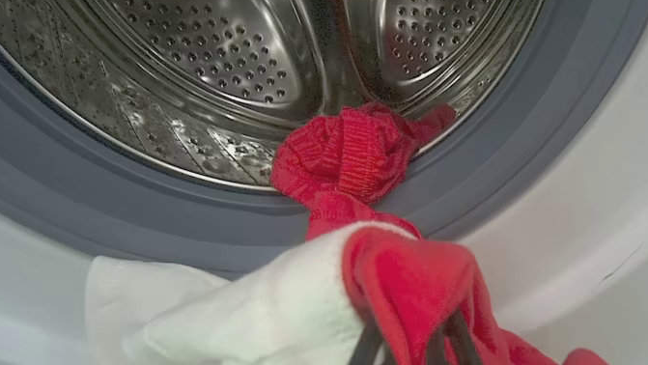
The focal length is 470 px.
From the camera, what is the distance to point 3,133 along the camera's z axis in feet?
0.816

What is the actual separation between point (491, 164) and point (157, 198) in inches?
7.25

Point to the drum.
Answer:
(231, 11)

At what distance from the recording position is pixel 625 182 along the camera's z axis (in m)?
0.228

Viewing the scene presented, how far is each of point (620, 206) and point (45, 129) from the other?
31.6 centimetres

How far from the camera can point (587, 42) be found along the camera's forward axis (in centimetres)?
19.4

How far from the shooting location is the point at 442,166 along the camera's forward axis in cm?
25.7

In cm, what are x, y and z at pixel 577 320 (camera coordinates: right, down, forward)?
(15.4, 8.3, 25.7)

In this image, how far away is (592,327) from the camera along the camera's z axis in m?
0.261

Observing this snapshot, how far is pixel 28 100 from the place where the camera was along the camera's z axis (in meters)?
0.287

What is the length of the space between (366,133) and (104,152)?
0.153 metres

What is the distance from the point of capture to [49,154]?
265mm

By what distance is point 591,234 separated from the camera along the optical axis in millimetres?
244

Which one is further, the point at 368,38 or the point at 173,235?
the point at 368,38

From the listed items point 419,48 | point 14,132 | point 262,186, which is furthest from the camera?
point 419,48

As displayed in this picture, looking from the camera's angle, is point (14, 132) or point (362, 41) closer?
point (14, 132)

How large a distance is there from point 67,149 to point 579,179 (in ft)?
0.898

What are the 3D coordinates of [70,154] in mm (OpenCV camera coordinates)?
(-132, -13, 281)
